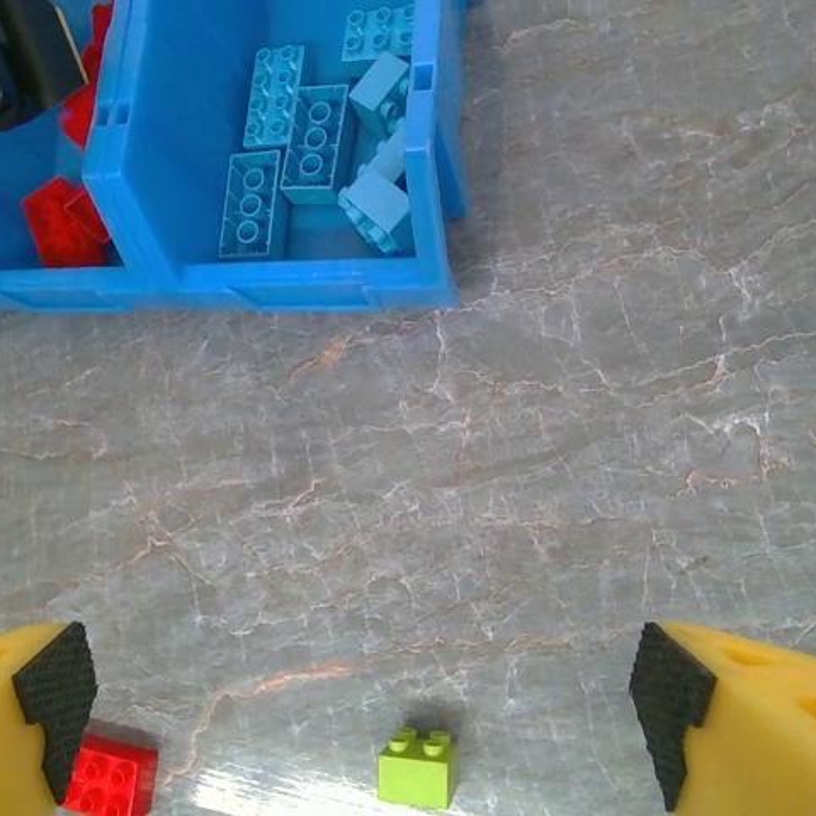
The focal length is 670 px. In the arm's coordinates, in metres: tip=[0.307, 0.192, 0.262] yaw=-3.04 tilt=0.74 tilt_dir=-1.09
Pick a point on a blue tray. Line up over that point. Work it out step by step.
Blue tray: pixel (318, 289)
Where the gripper would land: (523, 580)
Error right in the picture ≈ -0.087 m
Error up in the picture ≈ 0.141 m
Picture right, in the arm's axes = (cos(yaw), sin(yaw)) = (cos(-3.04), sin(-3.04)) = (-0.995, -0.101)
Picture up, in the arm's axes = (-sin(yaw), cos(yaw)) = (0.101, -0.995)
Move = error right · picture right + error up · picture up = -0.087 · (-0.995, -0.101) + 0.141 · (0.101, -0.995) = (0.101, -0.132) m
Goal = tip + move = (0.307, 0.192) + (0.101, -0.132) = (0.408, 0.060) m
Distance to move = √(0.101² + (-0.132)²) = 0.166 m
Already lined up (within 0.02 m)? 0.166 ≥ 0.02, so no
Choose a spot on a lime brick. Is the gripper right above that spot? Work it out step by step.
Lime brick: pixel (419, 765)
Where the gripper would land: (523, 580)
Error right in the picture ≈ -0.046 m
Error up in the picture ≈ -0.079 m
Picture right, in the arm's axes = (cos(yaw), sin(yaw)) = (cos(-3.04), sin(-3.04)) = (-0.995, -0.101)
Picture up, in the arm's axes = (-sin(yaw), cos(yaw)) = (0.101, -0.995)
Move = error right · picture right + error up · picture up = -0.046 · (-0.995, -0.101) + (-0.079) · (0.101, -0.995) = (0.038, 0.083) m
Goal = tip + move = (0.307, 0.192) + (0.038, 0.083) = (0.345, 0.275) m
Distance to move = √(0.038² + 0.083²) = 0.091 m
Lined up (within 0.02 m)? 0.091 ≥ 0.02, so no
